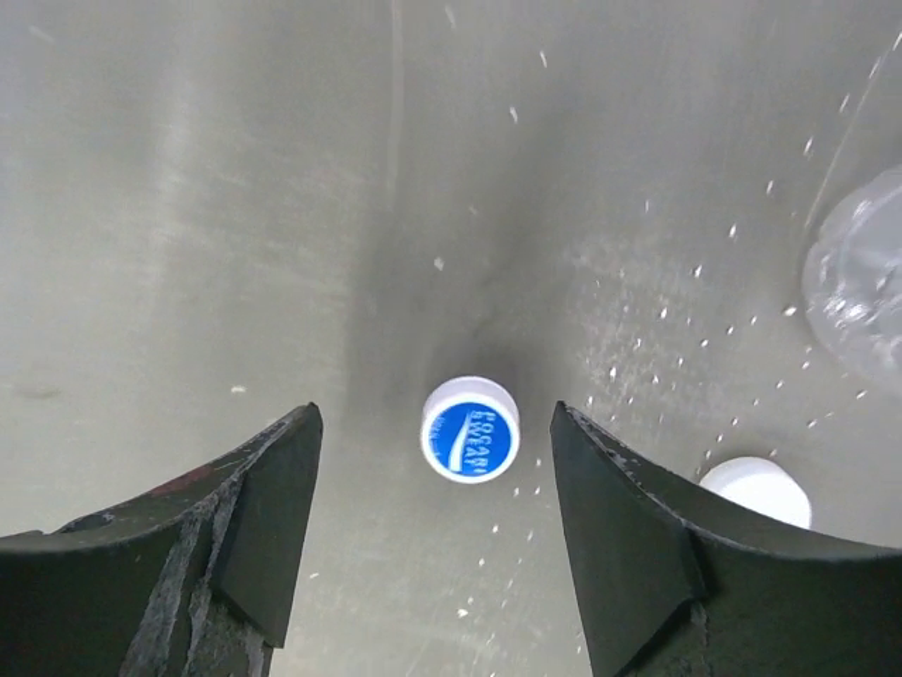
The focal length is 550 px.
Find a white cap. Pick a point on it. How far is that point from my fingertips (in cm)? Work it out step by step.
Where the fingertips would meet: pixel (436, 418), depth: about 14.9 cm
White cap: pixel (757, 492), depth: about 17.3 cm
Forward = object depth - fingertip depth = 17.3 - 14.9 = 2.4 cm
Right of the fingertips: about 10.1 cm
Down from the fingertips: about 2.7 cm
Straight-line distance = sqrt(forward^2 + right^2 + down^2) = sqrt(2.4^2 + 10.1^2 + 2.7^2) = 10.7 cm
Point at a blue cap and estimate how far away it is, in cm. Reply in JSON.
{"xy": [470, 430], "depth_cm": 16.4}
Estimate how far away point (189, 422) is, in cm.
18.6
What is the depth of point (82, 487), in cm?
19.5
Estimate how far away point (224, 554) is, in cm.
8.4
